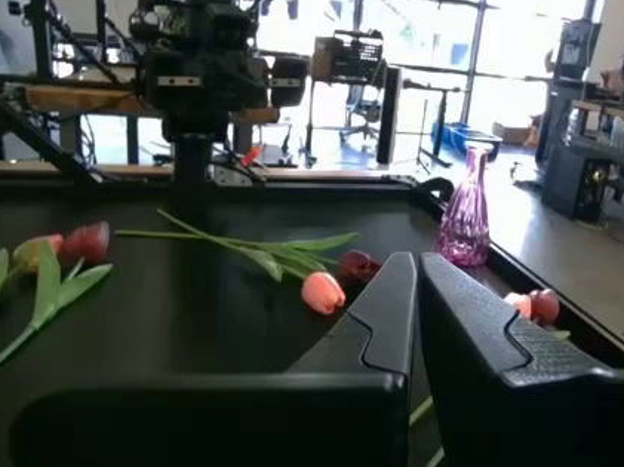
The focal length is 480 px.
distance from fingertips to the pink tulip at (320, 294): 14 inches
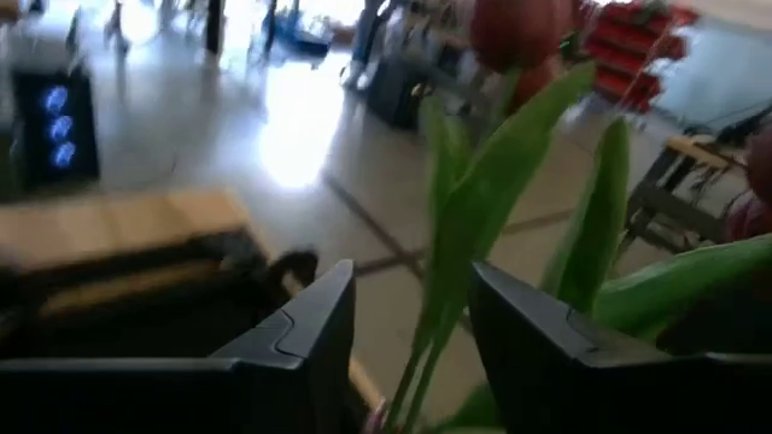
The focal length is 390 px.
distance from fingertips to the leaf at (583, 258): 2 inches
